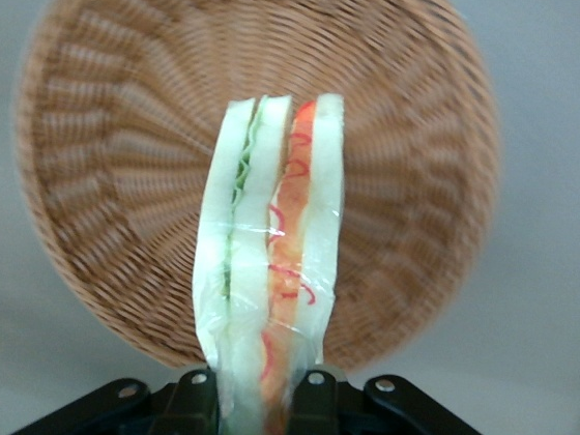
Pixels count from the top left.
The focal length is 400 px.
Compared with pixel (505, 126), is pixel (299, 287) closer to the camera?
yep
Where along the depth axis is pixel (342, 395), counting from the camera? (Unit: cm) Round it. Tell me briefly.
That's 11 cm.
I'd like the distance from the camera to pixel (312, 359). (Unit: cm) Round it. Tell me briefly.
Approximately 13 cm.
